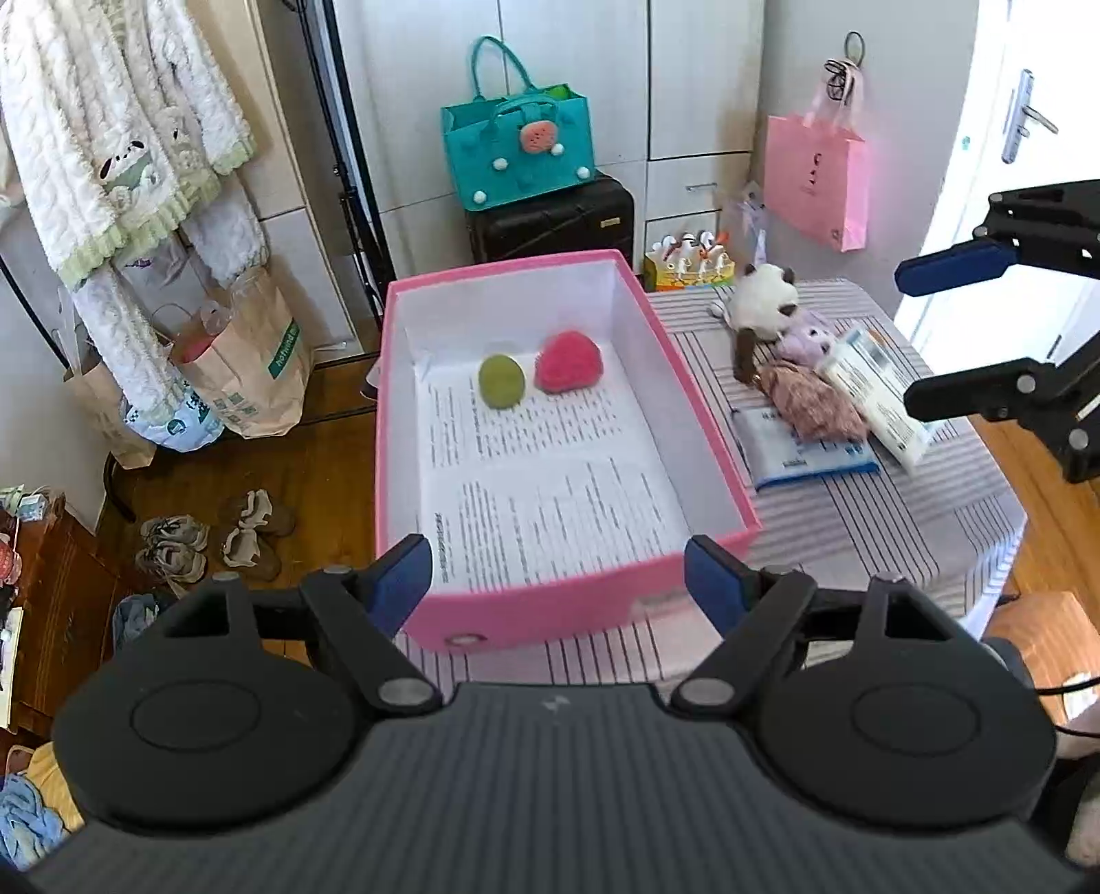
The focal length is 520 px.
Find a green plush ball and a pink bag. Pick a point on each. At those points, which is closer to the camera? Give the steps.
Green plush ball: pixel (500, 380), depth ≈ 44.4 cm
Pink bag: pixel (815, 182), depth ≈ 95.6 cm
Comparison: 44.4 < 95.6
Closer to the camera: green plush ball
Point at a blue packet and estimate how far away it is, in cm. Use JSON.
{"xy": [801, 457], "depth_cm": 39.6}
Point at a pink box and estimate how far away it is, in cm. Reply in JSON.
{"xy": [585, 606], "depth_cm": 27.5}
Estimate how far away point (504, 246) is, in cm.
101.3
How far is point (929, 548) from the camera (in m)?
0.341
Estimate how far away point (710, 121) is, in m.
1.144
